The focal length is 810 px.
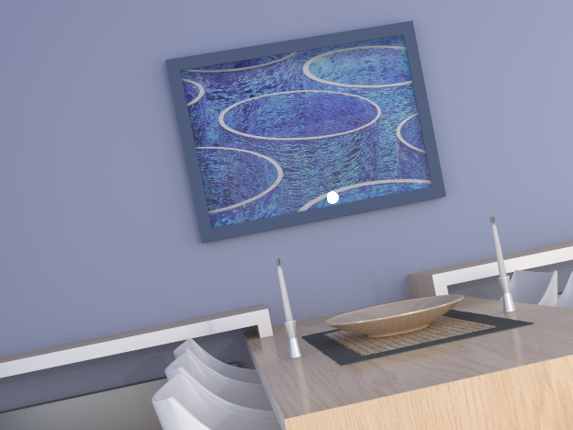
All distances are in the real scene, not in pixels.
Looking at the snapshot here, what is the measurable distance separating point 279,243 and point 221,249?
29 centimetres

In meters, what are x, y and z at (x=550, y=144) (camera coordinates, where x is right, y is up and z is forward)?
(1.39, 0.37, 4.26)

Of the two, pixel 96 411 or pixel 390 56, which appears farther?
pixel 390 56

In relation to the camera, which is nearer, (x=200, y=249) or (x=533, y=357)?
(x=533, y=357)

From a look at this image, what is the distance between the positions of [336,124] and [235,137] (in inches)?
19.9

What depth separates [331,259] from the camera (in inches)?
162

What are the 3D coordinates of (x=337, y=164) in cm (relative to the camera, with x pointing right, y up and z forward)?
(26, 25, 408)

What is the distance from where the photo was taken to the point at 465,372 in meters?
1.84

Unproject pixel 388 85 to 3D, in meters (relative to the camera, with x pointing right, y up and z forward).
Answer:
(0.52, 0.65, 4.12)

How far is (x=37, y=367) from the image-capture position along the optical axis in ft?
11.5

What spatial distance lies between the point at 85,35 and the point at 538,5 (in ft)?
7.61

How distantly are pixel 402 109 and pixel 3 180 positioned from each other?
1.98 m

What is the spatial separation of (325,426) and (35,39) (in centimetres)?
295

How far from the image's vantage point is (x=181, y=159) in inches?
161

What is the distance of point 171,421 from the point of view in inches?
74.9

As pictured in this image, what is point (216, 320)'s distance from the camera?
3588mm

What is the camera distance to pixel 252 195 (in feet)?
13.2

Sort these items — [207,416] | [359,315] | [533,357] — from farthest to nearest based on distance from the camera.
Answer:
[359,315]
[207,416]
[533,357]

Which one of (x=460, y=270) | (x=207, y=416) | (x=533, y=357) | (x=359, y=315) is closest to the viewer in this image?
(x=533, y=357)

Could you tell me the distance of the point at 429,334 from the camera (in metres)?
2.58

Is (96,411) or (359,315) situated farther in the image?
(96,411)

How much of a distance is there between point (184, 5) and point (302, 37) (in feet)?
1.98

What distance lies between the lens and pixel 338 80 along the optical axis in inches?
162
